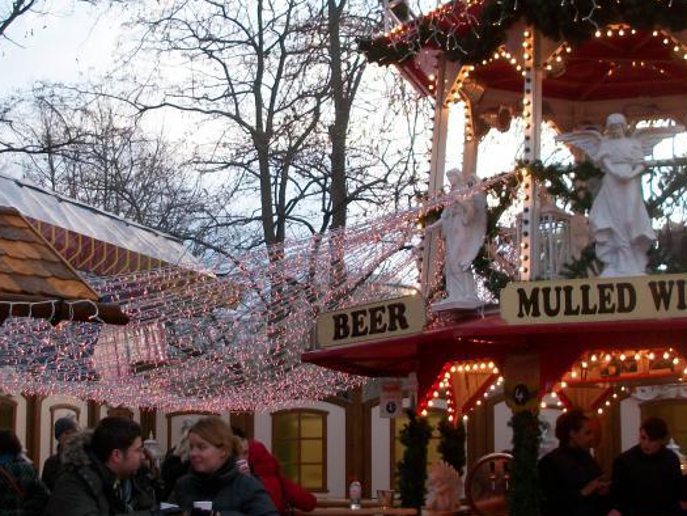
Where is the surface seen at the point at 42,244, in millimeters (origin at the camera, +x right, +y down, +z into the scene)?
(-1850, -84, 7848)

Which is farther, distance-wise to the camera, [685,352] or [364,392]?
[364,392]

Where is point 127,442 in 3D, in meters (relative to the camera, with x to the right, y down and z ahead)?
(-0.95, 0.81, 5.64)

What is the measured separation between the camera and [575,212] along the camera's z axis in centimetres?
1208

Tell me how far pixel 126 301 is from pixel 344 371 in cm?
262

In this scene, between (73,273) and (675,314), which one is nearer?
(73,273)

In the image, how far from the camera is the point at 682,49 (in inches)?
449

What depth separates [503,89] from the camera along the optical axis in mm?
13457

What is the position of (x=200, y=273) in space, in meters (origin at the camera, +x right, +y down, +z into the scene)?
(-1.24, 0.13, 11.22)

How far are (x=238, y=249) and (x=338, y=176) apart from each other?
6.47m

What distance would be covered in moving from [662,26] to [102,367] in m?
8.94

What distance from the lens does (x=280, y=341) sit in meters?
14.3

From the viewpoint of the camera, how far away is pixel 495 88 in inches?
527

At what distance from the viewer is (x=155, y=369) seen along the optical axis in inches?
655

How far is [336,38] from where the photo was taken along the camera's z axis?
22456mm

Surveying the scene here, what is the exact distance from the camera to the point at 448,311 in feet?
36.4

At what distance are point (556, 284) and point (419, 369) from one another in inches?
83.9

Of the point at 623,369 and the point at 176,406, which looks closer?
the point at 623,369

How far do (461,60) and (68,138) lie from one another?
22019 mm

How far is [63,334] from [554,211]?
6.65 m

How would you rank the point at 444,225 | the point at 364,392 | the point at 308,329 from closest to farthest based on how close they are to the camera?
the point at 444,225
the point at 308,329
the point at 364,392

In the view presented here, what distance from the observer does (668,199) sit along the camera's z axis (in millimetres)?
17770

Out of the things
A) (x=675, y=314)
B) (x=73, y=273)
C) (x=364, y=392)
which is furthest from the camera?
(x=364, y=392)
